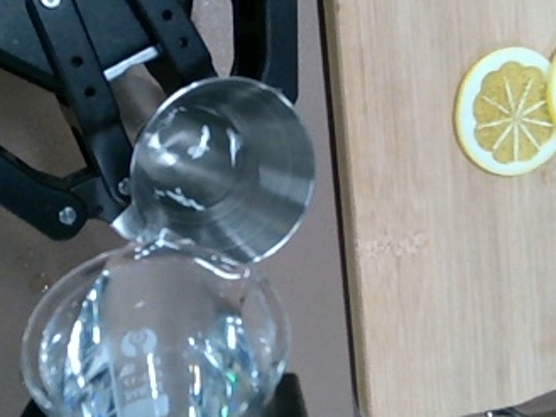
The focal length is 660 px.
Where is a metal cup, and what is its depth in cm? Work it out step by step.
Pixel: (223, 159)
Endpoints: (136, 147), (313, 185)
Span in pixels = √((313 − 136)² + (185 − 147)²) = 181 px
Physical span ≈ 4.4 cm
Distance from the camera = focal length × physical span ÷ span in pixels = 660 × 4.4 ÷ 181 = 16.0 cm
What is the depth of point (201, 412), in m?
0.15
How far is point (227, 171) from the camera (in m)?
0.17
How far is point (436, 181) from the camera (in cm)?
30.0
